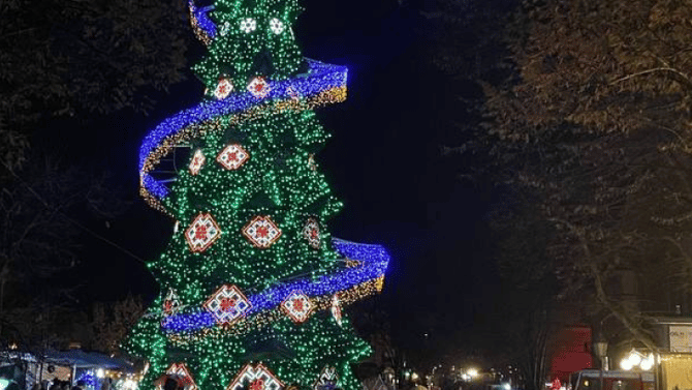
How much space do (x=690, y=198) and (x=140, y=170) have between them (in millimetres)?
16981

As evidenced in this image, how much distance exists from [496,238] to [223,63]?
126 ft

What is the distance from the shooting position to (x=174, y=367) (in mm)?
30845

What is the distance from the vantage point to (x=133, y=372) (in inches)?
1619

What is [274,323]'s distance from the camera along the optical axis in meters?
30.9

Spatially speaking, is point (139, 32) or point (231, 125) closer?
point (139, 32)

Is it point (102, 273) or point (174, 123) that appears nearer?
point (174, 123)

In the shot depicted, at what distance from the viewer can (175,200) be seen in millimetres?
32867

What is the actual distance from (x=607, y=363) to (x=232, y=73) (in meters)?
31.0

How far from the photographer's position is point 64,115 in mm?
20087

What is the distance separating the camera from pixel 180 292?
103 feet

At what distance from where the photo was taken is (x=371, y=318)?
70.5 metres

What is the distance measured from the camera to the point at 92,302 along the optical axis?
194ft

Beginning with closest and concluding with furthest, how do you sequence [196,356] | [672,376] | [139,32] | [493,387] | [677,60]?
[677,60]
[139,32]
[672,376]
[196,356]
[493,387]

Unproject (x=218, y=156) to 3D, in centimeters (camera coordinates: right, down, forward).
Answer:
(-376, -113, 3238)

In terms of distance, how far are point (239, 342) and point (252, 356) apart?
53cm

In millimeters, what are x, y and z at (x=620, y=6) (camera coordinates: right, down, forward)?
(3480, -2404, 14568)

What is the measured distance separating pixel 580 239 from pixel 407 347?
48306mm

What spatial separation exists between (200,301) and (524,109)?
53.4ft

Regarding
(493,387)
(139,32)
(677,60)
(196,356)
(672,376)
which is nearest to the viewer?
(677,60)

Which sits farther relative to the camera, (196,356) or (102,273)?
(102,273)

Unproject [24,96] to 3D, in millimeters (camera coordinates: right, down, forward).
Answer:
(-5445, -1664, 18304)

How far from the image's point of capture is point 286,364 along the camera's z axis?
31.0 metres
